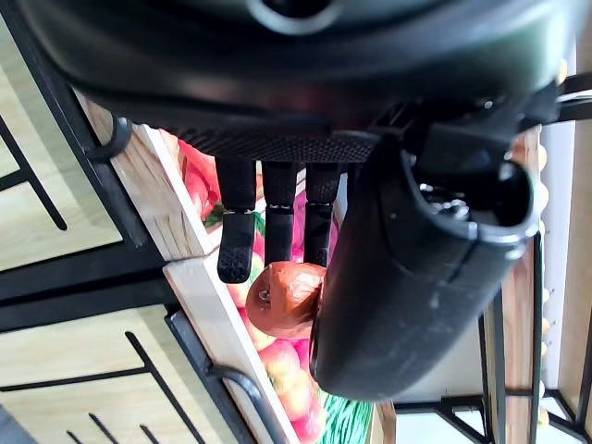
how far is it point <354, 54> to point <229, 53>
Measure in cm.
1.8 cm.
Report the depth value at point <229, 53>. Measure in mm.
42 mm.
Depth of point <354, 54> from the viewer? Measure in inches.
1.6 in.
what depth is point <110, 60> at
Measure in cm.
4.4 cm.
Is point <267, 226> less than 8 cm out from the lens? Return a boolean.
False
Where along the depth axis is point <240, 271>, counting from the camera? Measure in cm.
14.2 cm.
